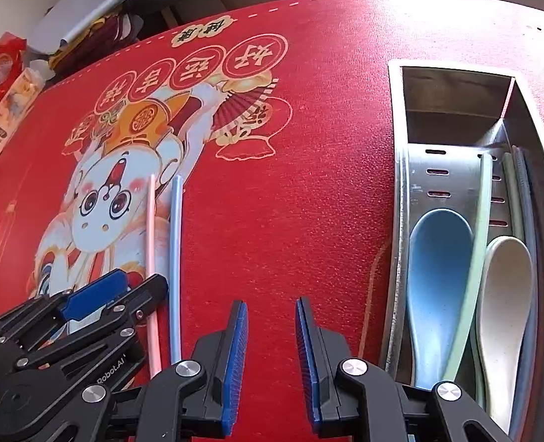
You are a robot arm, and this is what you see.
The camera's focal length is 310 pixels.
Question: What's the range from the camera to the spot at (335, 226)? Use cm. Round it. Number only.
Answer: 18

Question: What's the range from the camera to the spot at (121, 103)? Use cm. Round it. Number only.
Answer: 34

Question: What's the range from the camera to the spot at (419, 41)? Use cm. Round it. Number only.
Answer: 23

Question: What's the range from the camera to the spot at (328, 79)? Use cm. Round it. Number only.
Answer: 24

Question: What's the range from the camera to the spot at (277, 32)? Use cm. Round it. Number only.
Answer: 30

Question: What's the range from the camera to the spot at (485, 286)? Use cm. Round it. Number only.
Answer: 12

